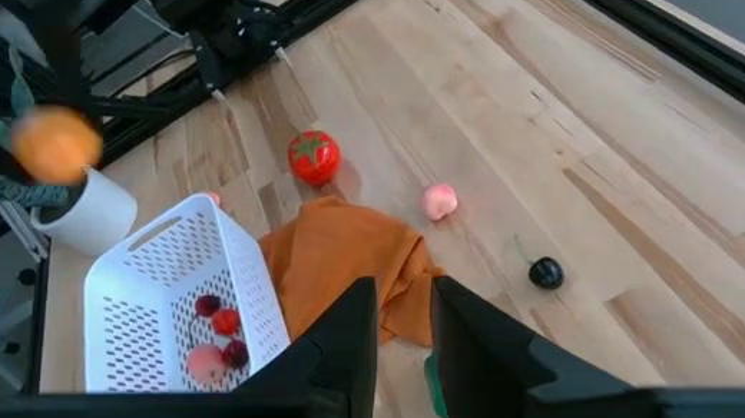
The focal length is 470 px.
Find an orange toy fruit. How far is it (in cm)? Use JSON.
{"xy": [55, 139], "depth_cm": 25.6}
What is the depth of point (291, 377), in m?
0.061
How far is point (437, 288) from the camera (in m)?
0.100
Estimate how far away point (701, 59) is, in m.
0.386
